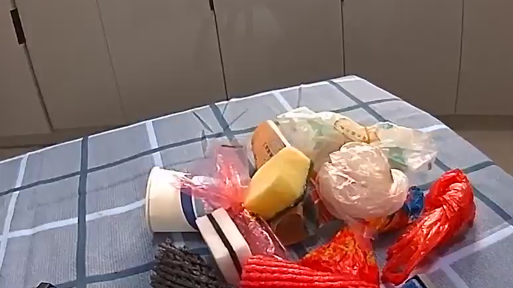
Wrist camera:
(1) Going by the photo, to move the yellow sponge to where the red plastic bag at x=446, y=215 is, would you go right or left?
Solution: Right
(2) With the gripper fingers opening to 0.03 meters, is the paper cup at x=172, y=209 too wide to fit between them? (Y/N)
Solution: Y
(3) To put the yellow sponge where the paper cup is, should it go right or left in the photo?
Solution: Left
